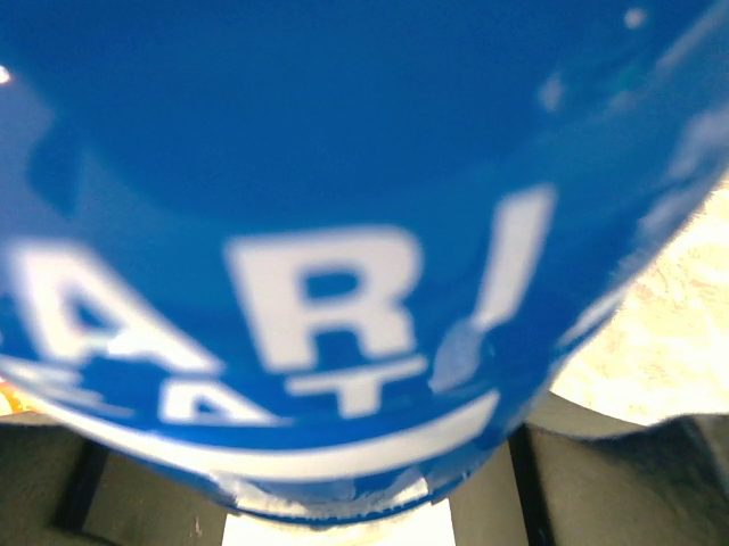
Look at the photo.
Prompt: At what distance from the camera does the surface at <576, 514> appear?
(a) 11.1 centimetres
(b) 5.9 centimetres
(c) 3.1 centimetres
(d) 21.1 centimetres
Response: (b)

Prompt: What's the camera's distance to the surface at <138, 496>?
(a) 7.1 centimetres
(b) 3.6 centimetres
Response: (a)

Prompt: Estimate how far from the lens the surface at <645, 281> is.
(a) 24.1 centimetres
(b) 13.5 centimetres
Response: (a)

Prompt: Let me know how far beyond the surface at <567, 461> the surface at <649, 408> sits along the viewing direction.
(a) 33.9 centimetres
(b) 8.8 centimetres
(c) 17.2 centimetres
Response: (c)

